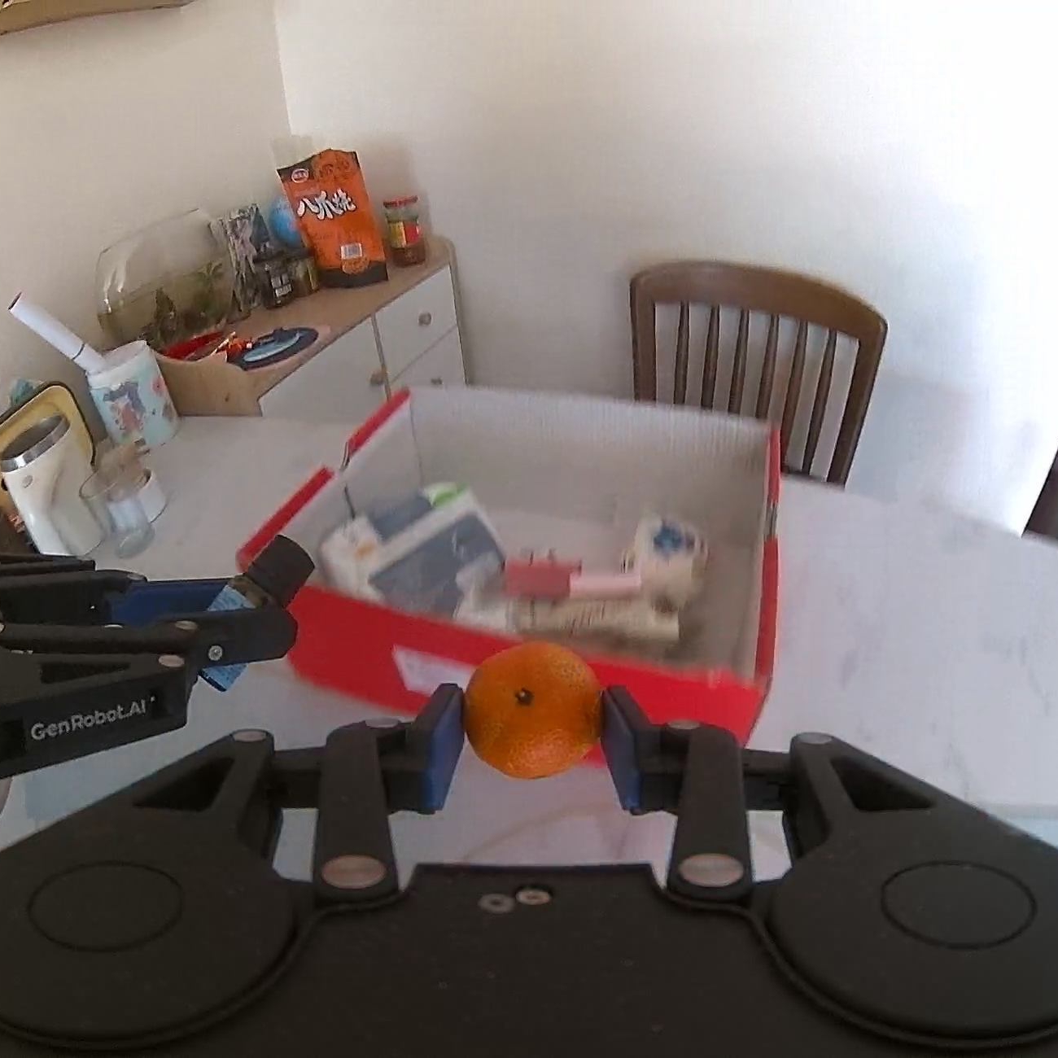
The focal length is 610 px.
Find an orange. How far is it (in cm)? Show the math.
Pixel: (531, 718)
Opposite edges: (533, 642), (533, 778)
Apparent size = 778 − 642 = 136 px
Actual size ≈ 3.2 cm
Distance from the camera = focal length × actual size / apparent size = 610 × 3.2 / 136 = 14.4 cm
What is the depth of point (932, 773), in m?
0.291
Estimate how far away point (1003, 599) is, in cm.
38.1
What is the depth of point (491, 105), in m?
0.879
